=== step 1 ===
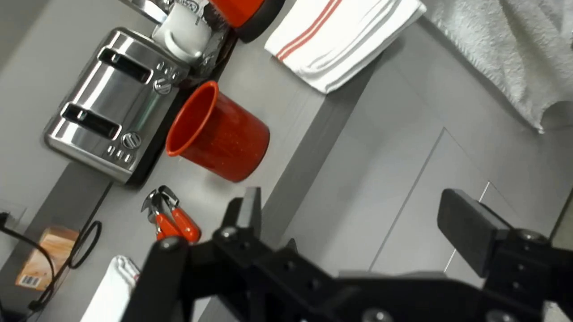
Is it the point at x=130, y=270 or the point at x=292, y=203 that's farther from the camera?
point at x=130, y=270
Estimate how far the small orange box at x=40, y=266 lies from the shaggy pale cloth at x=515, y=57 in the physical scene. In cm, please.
111.4
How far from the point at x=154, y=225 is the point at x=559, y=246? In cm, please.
101.4
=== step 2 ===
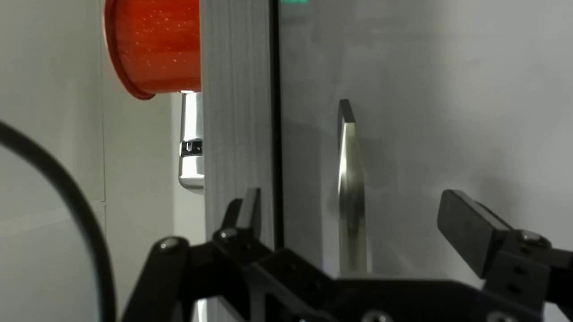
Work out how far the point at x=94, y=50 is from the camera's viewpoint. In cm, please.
82.1
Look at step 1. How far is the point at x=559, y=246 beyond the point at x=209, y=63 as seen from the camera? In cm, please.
24.7
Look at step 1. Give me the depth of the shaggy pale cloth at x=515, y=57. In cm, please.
53.2
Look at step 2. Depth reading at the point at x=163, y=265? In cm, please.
9.8
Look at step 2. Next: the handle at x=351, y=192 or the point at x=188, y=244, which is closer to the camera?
point at x=188, y=244
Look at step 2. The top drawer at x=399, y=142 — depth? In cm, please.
19.9
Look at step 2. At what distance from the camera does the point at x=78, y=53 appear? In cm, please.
77.0
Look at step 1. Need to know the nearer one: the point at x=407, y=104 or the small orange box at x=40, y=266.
point at x=407, y=104
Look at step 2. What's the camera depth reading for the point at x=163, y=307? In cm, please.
8.3
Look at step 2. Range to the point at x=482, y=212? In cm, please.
13.3
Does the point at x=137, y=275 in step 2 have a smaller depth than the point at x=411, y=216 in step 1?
no
